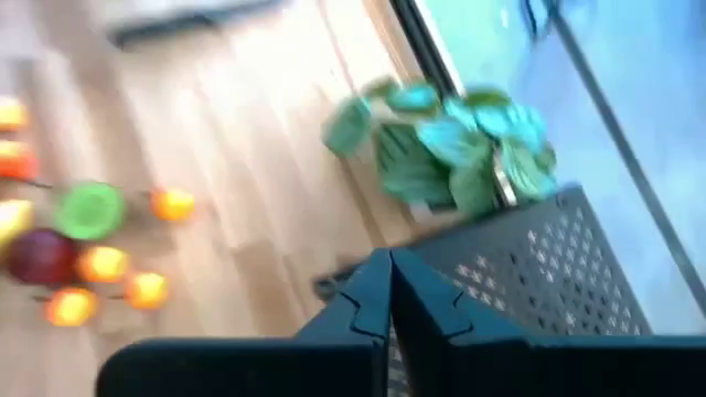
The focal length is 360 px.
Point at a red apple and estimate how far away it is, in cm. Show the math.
Pixel: (42, 251)
Edge pixels: (42, 228), (42, 283)
Size in pixels = 283 - 228 = 55 px
Physical size ≈ 4.4 cm
Depth = focal length * physical size / size in pixels = 360 * 4.4 / 55 = 28.8 cm
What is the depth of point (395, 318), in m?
0.090
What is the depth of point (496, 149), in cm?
27.2
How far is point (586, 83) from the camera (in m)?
1.630
